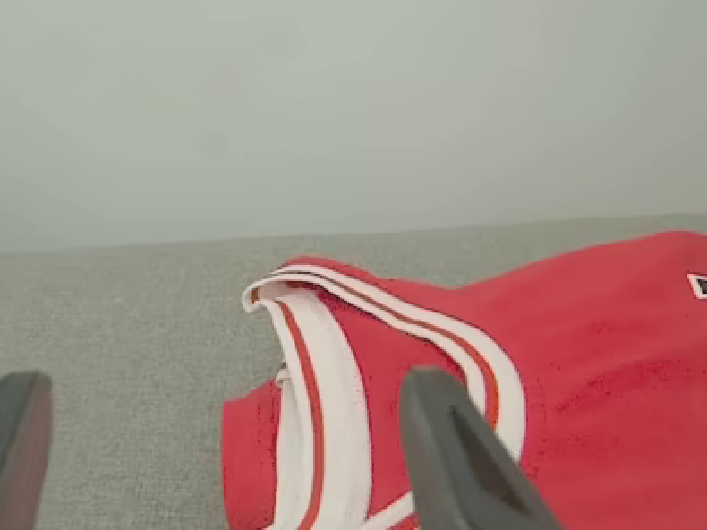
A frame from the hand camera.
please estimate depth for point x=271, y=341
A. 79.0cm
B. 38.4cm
B. 38.4cm
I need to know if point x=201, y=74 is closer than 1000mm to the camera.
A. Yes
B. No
A. Yes
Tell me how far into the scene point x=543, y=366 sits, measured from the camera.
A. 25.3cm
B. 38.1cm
A. 25.3cm
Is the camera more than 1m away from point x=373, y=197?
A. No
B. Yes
A. No
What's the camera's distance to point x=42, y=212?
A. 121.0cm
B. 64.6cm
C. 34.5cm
B. 64.6cm
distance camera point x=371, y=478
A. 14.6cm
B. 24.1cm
B. 24.1cm
